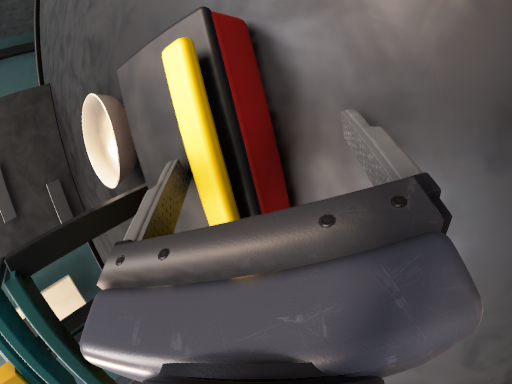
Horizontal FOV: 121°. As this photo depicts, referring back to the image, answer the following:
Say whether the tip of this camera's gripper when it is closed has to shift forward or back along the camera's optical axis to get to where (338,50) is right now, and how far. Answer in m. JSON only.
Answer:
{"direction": "back", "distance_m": 0.024}

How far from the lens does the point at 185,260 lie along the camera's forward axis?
6.6 cm

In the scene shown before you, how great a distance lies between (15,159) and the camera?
1.514 ft

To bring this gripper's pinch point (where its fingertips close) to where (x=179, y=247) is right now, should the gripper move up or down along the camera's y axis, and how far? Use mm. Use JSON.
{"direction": "down", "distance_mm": 46}

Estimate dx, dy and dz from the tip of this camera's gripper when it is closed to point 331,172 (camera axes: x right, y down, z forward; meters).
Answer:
(0.052, 0.015, 0.014)

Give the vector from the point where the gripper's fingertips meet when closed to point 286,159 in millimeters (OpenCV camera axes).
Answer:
(21, 4, 31)

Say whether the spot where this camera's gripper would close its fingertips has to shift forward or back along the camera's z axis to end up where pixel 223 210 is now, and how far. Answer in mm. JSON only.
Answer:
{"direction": "back", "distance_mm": 19}

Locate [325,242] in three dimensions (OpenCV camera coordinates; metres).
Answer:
(0.017, 0.012, 0.056)

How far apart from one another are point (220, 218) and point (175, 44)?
101mm

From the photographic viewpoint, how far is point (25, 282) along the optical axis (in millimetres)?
131

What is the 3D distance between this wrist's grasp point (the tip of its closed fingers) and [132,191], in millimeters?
155

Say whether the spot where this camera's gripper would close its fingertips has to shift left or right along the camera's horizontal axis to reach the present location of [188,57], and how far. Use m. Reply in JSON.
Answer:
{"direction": "left", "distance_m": 0.037}

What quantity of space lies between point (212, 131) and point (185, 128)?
1.6 cm

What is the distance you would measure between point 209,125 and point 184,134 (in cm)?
1.7

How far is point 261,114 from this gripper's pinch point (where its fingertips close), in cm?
2.6

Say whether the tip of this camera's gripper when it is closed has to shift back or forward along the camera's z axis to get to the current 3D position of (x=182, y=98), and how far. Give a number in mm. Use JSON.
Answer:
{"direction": "back", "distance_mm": 35}

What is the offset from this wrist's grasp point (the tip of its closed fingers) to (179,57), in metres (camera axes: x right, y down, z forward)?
(-0.042, -0.041, -0.045)

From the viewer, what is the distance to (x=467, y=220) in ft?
0.388

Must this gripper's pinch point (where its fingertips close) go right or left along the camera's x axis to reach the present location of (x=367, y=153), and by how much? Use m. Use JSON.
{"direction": "right", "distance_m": 0.050}

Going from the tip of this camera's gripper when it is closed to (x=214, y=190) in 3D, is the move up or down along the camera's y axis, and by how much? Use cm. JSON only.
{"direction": "down", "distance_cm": 2.8}
